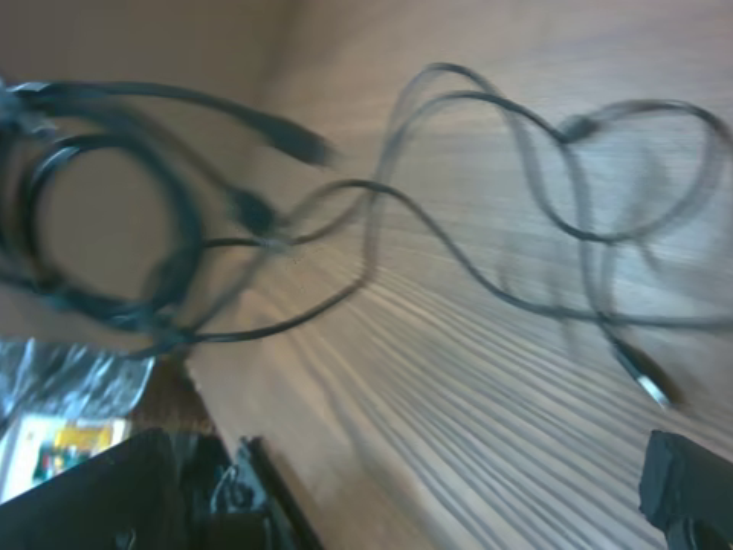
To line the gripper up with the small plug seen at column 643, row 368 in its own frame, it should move 10 cm right and 6 cm down.
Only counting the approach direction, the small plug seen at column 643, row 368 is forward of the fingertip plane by 12 cm.
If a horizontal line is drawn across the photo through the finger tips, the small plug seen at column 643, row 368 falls above it.
